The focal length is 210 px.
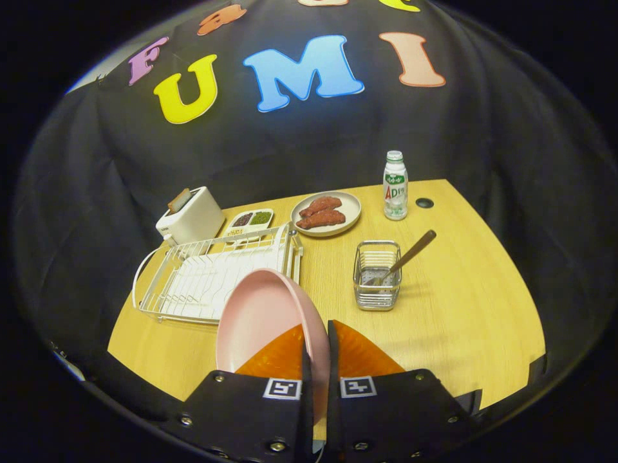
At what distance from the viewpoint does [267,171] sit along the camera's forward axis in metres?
0.726

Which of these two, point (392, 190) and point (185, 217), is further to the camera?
point (185, 217)

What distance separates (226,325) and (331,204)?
1.614 feet

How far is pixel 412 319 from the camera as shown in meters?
0.291

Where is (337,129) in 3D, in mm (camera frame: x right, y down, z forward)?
(86, -377, 600)

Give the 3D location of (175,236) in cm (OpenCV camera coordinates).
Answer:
(-39.3, 1.4, 53.1)

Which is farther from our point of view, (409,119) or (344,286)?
(409,119)

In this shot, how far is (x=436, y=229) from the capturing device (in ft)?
1.501

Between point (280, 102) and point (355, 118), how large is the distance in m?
0.243

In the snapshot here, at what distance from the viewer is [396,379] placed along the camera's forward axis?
5.8 centimetres

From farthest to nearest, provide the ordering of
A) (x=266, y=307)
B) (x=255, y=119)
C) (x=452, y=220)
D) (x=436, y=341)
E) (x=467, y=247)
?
1. (x=255, y=119)
2. (x=452, y=220)
3. (x=467, y=247)
4. (x=436, y=341)
5. (x=266, y=307)

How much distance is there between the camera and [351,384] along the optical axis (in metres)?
0.060

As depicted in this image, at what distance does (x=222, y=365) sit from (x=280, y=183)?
687 millimetres

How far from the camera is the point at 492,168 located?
55.7 centimetres

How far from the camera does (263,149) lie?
0.672m

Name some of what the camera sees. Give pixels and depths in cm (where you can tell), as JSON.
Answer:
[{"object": "bottle", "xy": [394, 185], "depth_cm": 45.2}, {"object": "pink plate", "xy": [258, 315], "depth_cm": 21.4}, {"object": "wooden table", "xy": [471, 302], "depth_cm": 27.2}, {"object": "toaster", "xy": [190, 215], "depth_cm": 55.7}, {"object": "wire basket", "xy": [377, 277]}, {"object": "white dish rack", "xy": [213, 277], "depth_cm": 49.3}]

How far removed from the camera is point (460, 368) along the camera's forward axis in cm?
18.0

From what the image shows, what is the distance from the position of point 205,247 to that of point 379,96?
757mm
